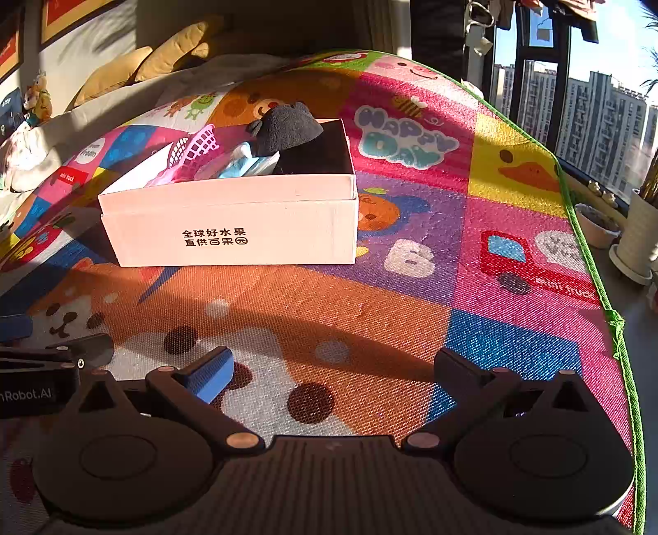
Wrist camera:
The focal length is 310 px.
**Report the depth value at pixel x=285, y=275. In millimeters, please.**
approx. 211 mm

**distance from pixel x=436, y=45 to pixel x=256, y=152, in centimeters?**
approx. 92.4 cm

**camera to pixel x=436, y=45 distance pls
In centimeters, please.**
approx. 76.4 cm

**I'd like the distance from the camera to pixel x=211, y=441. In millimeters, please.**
approx. 55 mm

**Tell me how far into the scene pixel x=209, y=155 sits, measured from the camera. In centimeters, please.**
approx. 28.9 cm

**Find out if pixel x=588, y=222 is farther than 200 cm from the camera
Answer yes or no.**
no

